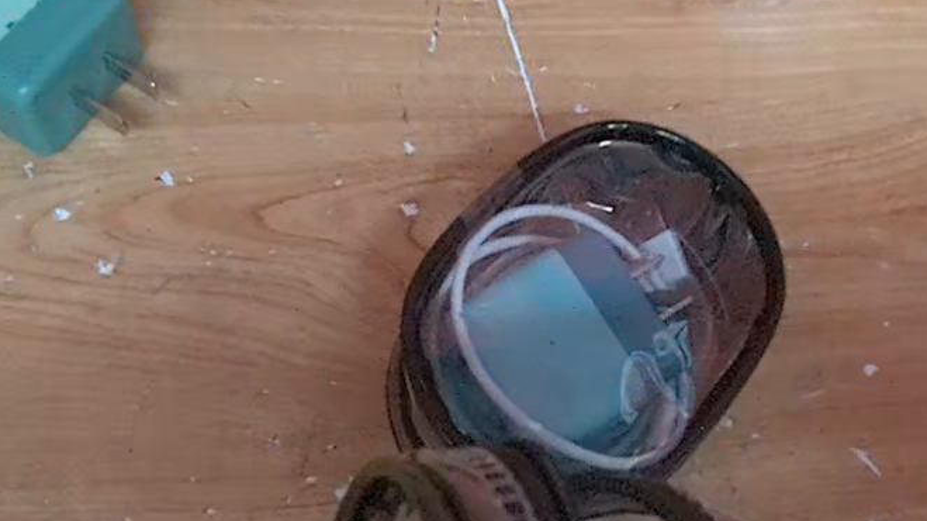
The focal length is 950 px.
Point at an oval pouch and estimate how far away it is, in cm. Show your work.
Pixel: (592, 306)
Edge pixels: (417, 270), (776, 322)
Size in pixels = √((776 - 417)² + (322 - 270)²) = 363 px
True size ≈ 9.7 cm
Depth = focal length · true size / size in pixels = 950 · 9.7 / 363 = 25.4 cm
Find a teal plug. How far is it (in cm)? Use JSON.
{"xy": [10, 30], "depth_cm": 24.3}
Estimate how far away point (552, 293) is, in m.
0.244
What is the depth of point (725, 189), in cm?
26.3
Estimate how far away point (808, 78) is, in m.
0.333
